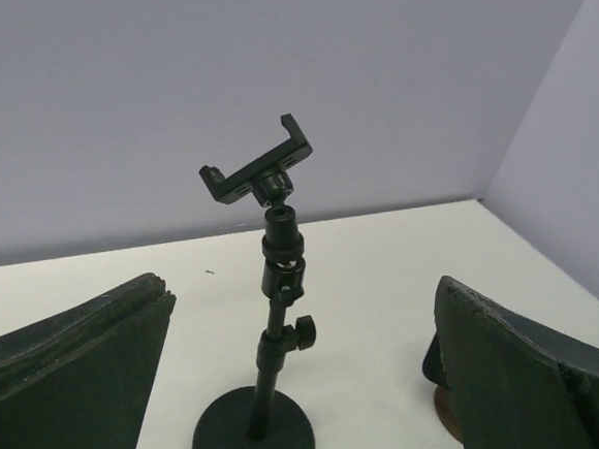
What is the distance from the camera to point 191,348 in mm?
493

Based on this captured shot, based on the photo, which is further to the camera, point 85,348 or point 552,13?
point 552,13

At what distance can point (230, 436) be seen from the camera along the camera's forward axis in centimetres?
39.9

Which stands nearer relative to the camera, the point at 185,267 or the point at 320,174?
the point at 185,267

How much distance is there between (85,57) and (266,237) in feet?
1.04

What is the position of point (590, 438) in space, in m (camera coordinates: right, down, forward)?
(0.041, 0.030, 0.060)

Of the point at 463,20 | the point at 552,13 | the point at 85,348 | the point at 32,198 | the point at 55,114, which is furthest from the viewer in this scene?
the point at 552,13

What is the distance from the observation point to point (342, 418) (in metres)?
0.46

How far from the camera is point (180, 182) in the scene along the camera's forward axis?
0.59 m

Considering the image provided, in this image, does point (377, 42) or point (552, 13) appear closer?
point (377, 42)

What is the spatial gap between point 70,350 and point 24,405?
15 mm

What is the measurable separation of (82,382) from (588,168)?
0.84 m

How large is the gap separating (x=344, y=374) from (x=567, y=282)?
45.9 centimetres

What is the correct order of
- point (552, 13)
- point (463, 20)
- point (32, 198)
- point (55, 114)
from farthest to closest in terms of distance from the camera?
1. point (552, 13)
2. point (463, 20)
3. point (32, 198)
4. point (55, 114)

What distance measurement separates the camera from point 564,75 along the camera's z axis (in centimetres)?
75.2

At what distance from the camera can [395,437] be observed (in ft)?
1.47

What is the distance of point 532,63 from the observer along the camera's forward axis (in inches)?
29.40

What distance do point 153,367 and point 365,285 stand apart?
512 mm

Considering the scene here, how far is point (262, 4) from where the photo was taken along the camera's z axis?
1.648 ft

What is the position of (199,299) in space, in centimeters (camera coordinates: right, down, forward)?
(-12.2, 9.2, 55.1)

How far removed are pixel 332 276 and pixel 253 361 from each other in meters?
0.19

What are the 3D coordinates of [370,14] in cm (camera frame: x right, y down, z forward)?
(9.0, -26.5, 56.6)

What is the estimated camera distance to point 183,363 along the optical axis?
475mm
